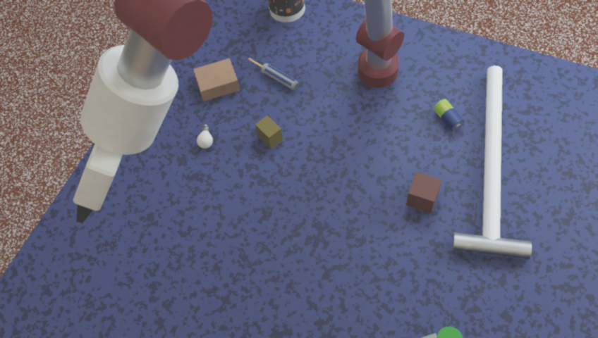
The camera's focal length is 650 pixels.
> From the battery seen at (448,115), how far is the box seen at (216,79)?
0.398 m
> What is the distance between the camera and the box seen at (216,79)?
1.134 m
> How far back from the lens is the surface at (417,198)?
0.991 m
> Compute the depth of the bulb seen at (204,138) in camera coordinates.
1.081 m
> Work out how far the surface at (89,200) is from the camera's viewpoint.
0.627 m
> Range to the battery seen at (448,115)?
1.072 m
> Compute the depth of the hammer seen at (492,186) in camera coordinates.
1.002 m
